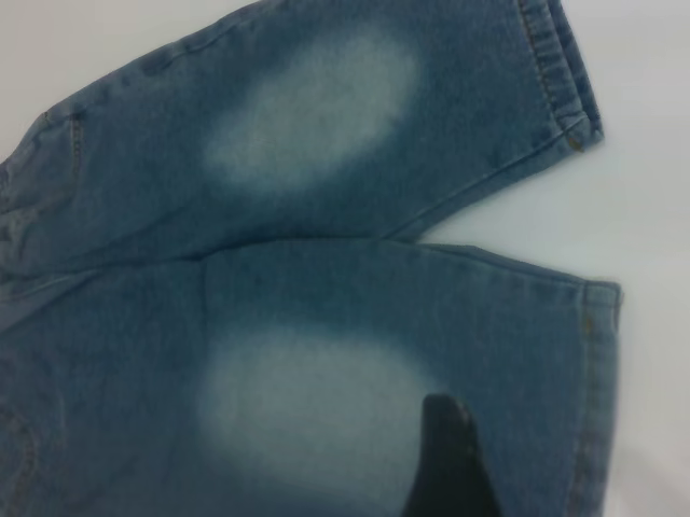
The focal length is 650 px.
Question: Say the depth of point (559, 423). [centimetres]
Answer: Around 34.2 centimetres

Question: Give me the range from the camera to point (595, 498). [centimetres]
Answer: Around 32.7 centimetres

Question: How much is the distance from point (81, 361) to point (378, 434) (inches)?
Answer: Around 9.1 inches

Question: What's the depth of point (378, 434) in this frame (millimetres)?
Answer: Around 378 millimetres

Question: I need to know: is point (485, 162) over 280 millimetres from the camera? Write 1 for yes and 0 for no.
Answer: 1

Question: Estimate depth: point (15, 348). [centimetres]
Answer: Around 49.9 centimetres

